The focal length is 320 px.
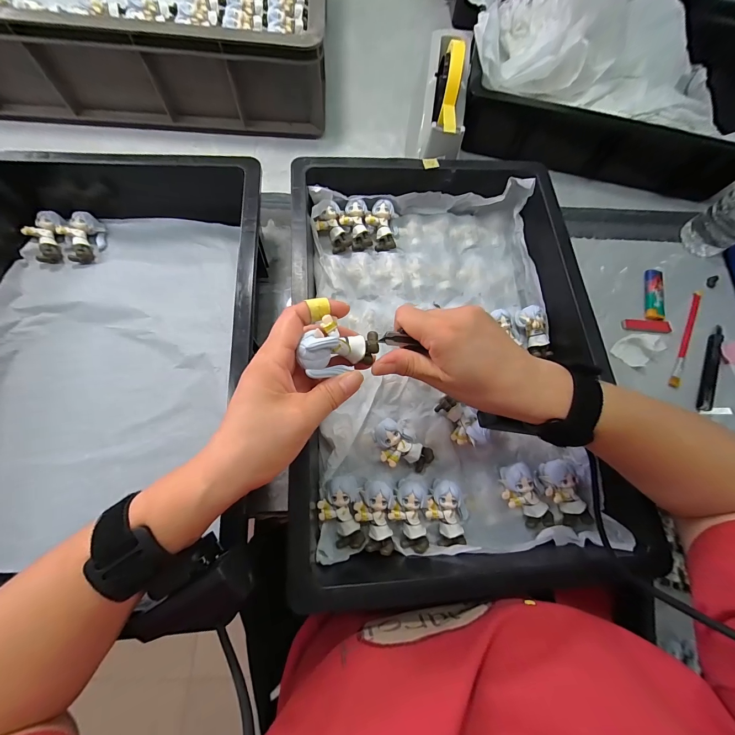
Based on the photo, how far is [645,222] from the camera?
0.466 meters

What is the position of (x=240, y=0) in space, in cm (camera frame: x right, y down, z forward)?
(-18.8, -54.4, 46.8)

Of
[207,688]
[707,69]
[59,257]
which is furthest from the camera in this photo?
[207,688]

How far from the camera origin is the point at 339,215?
39.1 cm

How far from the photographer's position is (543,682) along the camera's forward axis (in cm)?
18.3

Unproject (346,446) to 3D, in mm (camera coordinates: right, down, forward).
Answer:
(-21, 78, 315)

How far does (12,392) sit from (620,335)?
70.7 centimetres

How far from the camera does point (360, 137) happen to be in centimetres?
50.3

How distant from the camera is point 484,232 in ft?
1.415

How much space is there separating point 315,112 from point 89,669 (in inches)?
24.76

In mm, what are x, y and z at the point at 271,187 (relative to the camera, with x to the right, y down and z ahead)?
(-140, -263, 463)

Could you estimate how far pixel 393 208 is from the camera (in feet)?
1.323

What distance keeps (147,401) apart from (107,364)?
6.5 centimetres

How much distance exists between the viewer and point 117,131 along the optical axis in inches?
19.60

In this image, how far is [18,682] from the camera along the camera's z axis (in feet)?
0.539

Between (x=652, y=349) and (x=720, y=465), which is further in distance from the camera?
(x=652, y=349)

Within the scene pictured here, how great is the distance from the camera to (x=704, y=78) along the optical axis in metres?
0.530

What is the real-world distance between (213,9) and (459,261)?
0.528 m

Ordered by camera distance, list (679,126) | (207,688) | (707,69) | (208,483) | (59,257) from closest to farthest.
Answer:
1. (208,483)
2. (59,257)
3. (679,126)
4. (707,69)
5. (207,688)

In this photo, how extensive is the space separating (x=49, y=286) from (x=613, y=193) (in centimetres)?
78.7

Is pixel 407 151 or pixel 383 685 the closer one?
pixel 383 685

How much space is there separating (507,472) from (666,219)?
45.8cm

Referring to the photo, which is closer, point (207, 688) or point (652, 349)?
point (652, 349)
